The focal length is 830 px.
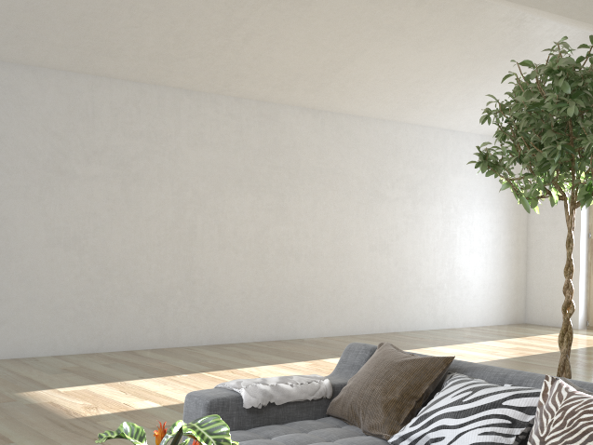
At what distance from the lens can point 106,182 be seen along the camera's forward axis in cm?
862

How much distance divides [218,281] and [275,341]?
1.01 m

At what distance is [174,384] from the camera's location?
6688mm

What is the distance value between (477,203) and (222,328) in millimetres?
4363

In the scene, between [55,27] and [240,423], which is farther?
[55,27]

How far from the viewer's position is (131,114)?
8.78 m

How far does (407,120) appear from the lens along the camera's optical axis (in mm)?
10828

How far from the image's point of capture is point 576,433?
7.54 ft

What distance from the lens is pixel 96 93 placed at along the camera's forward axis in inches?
338

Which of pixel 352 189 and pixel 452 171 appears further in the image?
pixel 452 171

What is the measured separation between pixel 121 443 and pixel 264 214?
16.8ft

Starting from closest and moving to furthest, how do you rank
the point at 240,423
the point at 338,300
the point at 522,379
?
the point at 522,379, the point at 240,423, the point at 338,300

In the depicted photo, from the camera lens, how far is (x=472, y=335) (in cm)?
1046

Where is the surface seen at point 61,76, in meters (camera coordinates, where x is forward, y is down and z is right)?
(8.39, -1.41, -2.25)

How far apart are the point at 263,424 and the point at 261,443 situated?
0.34m

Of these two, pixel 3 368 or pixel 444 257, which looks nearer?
pixel 3 368

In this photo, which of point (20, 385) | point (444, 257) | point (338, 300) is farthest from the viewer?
point (444, 257)

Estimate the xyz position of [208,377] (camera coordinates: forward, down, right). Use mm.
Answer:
(7054, 1306, -728)

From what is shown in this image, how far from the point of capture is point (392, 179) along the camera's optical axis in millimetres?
10756

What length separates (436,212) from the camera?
11196mm

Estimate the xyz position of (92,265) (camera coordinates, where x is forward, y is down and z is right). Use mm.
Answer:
(8536, 437, -2014)

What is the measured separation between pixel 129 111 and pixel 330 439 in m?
6.22

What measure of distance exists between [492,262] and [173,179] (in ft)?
16.8
